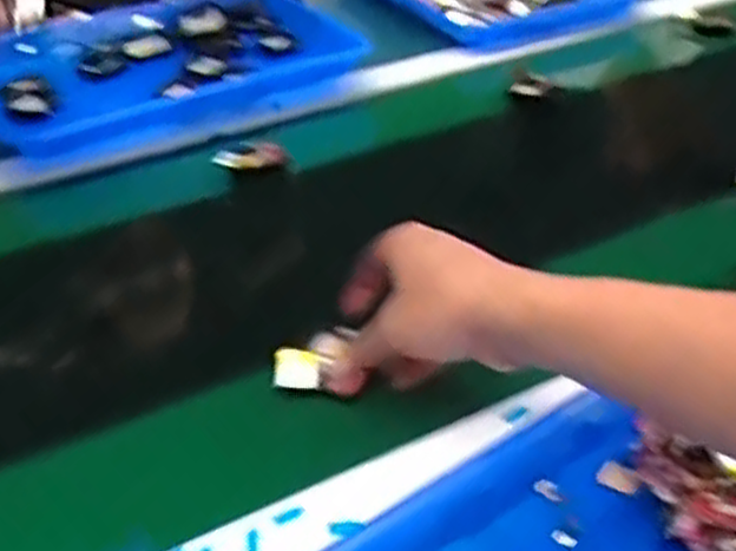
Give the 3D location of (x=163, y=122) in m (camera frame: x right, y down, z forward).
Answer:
(-0.167, -0.125, 0.753)

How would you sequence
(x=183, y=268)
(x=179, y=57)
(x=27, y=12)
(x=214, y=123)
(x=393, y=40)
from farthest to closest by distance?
(x=183, y=268) > (x=393, y=40) > (x=179, y=57) > (x=214, y=123) > (x=27, y=12)

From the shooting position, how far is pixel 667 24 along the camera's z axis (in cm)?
92.0

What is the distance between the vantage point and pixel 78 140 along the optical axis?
0.729 metres

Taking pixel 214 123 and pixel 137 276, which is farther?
pixel 137 276

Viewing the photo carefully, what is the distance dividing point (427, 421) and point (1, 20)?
393mm

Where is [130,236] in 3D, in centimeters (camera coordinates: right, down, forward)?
(-29.7, -4.9, 115.7)

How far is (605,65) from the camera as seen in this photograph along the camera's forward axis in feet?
3.263

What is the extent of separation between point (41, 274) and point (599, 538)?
0.957m

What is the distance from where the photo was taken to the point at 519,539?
42.1cm

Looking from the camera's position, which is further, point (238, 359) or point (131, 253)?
point (238, 359)

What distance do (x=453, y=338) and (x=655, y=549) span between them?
0.424 ft

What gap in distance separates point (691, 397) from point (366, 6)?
2.723 feet

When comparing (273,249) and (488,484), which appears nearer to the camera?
(488,484)

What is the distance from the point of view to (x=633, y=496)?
1.439 feet

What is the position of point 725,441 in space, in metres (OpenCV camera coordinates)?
(0.143, 0.067, 0.367)

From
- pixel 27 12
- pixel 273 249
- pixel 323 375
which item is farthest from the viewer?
pixel 273 249

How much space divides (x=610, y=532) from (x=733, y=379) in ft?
0.353

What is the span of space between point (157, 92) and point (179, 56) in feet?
0.296

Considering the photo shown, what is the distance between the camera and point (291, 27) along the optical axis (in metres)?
0.886

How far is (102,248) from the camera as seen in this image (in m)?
1.151

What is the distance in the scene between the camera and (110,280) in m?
1.163

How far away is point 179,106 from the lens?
2.499 feet
